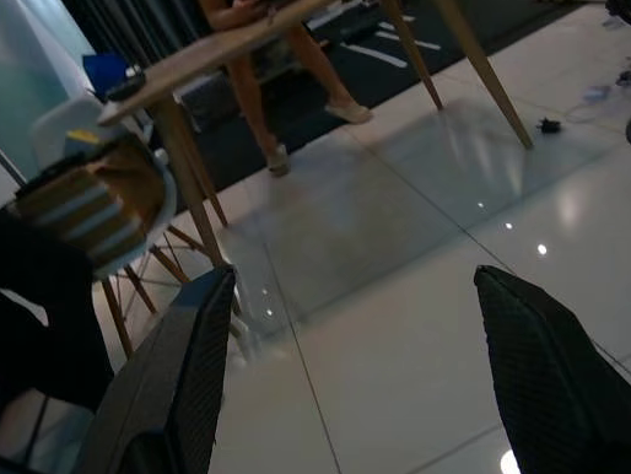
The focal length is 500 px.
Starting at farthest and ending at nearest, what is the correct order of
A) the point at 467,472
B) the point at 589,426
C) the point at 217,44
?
the point at 217,44 > the point at 467,472 > the point at 589,426

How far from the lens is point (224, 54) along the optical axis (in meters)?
1.19

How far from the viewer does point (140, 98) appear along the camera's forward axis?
1207mm

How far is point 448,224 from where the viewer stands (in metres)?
1.47

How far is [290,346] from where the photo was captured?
134.0 cm

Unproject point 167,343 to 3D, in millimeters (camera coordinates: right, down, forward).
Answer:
(-24, 17, 82)

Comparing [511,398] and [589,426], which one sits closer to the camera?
[589,426]

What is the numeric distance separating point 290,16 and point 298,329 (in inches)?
32.08

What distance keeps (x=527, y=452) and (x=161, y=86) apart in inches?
49.85

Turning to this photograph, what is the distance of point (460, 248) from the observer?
135.7cm

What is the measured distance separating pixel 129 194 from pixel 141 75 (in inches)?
15.82

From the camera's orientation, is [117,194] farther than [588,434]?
Yes

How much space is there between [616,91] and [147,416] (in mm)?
1918

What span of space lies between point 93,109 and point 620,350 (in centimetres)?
143.5

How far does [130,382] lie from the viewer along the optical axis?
0.258ft

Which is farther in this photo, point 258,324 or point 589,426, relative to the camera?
point 258,324

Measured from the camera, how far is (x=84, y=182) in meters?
1.12

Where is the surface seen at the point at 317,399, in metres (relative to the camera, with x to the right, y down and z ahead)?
(0.003, 0.372, 1.161)

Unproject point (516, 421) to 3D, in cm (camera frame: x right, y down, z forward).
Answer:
(3.8, 3.5, 9.7)

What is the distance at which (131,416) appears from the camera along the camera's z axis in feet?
0.24

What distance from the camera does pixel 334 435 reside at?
1.07m

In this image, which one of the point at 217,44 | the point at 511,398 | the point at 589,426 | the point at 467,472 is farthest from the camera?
the point at 217,44

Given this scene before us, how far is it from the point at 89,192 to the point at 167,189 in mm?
309
